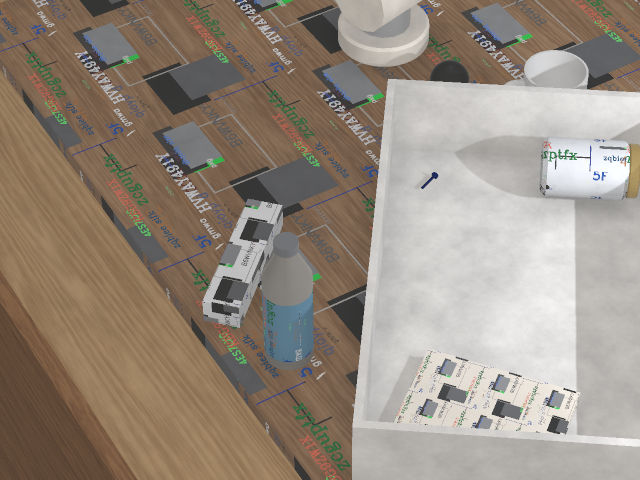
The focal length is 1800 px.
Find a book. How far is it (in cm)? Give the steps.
Location: (484, 398)
Edges: (411, 385), (578, 397)
Size in pixels = √((578 − 411)² + (397 − 385)²) = 167 px
Real size ≈ 20.1 cm
Depth = focal length × real size ÷ size in pixels = 1800 × 20.1 ÷ 167 = 216.6 cm
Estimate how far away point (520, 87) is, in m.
2.410
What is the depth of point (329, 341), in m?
2.254
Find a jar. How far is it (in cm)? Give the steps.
Location: (589, 168)
Edges: (588, 197), (592, 139)
Size in pixels = √((592 − 588)² + (197 − 139)²) = 58 px
Real size ≈ 7.7 cm
Depth = focal length × real size ÷ size in pixels = 1800 × 7.7 ÷ 58 = 239.0 cm
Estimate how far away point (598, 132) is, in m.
2.444
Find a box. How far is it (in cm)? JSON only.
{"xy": [242, 263], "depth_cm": 229.8}
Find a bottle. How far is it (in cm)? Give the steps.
Location: (287, 305)
Edges: (262, 301), (312, 300)
Size in pixels = √((312 − 262)² + (301 − 300)²) = 50 px
Real size ≈ 6.0 cm
Depth = focal length × real size ÷ size in pixels = 1800 × 6.0 ÷ 50 = 216.0 cm
